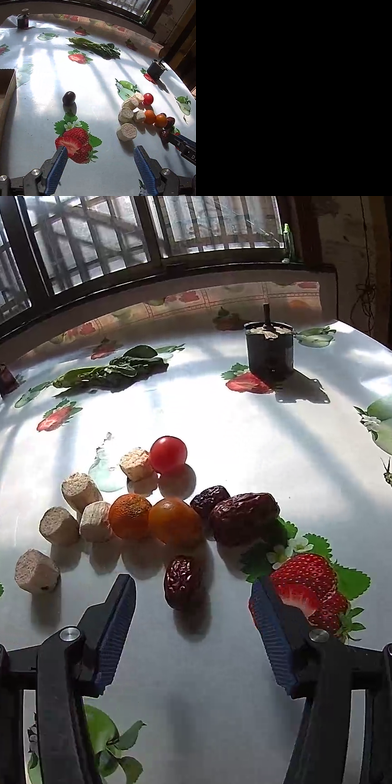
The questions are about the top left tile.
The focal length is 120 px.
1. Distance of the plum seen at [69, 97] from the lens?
202 millimeters
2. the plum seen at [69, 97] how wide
26 millimeters
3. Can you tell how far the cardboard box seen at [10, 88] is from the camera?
157 millimeters
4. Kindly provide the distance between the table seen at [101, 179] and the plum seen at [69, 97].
143 millimeters
